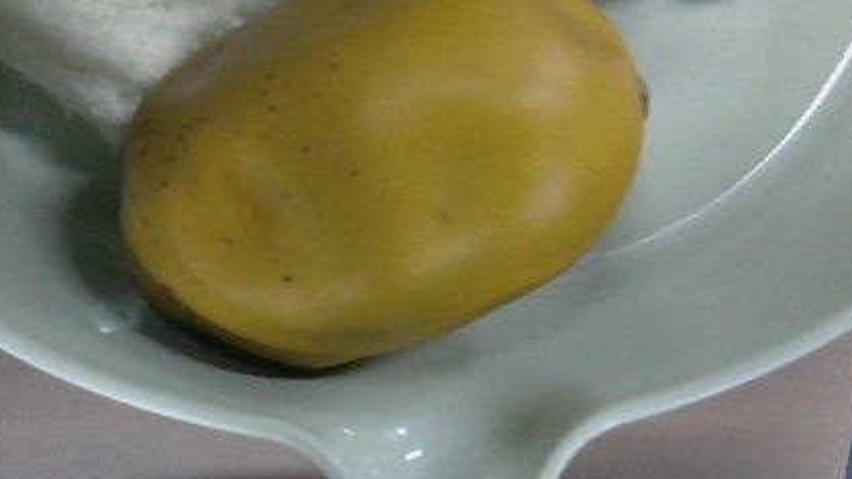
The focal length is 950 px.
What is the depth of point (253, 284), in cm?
15.9
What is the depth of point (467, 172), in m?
0.152
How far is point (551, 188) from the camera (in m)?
0.154
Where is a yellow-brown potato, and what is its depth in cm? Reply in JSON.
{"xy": [398, 149], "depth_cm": 15.1}
